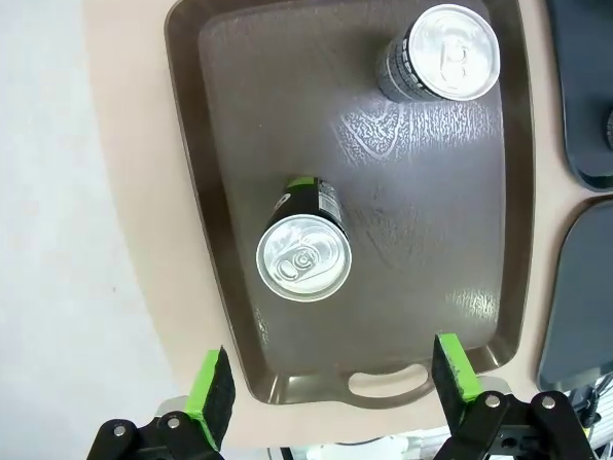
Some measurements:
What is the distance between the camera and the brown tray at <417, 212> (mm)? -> about 316mm
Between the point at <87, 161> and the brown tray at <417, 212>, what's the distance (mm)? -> about 305mm
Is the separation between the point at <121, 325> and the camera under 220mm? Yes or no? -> no
